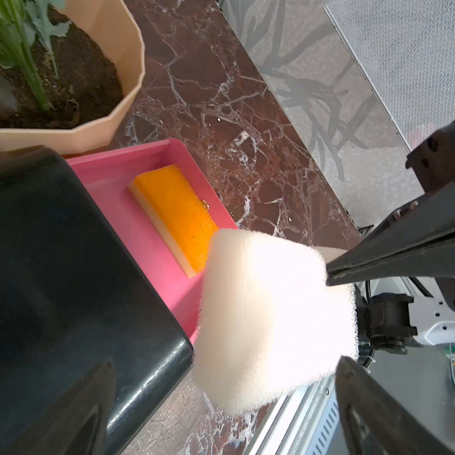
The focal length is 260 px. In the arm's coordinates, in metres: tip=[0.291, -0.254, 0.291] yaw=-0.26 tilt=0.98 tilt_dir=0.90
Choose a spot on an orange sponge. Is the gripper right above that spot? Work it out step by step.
Orange sponge: pixel (176, 213)
Spot straight below the gripper: (200, 366)
Offset right in the image ≈ 0.031 m, ignoring height (the point only appears left of the landing spot because of the viewpoint)
Offset up in the image ≈ 0.131 m
Image right, in the arm's axes = (cos(yaw), sin(yaw)) = (cos(-0.26), sin(-0.26)) = (0.966, -0.257)
Image up, in the arm's axes = (-sin(yaw), cos(yaw)) = (0.257, 0.966)
Move = offset right · image right + offset up · image up = 0.031 · (0.966, -0.257) + 0.131 · (0.257, 0.966) = (0.064, 0.119) m
New position = tip + move = (0.291, -0.254) + (0.064, 0.119) = (0.355, -0.135) m
Length of the move = √(0.064² + 0.119²) = 0.135 m
Lined up (within 0.02 m)? 0.135 ≥ 0.02, so no
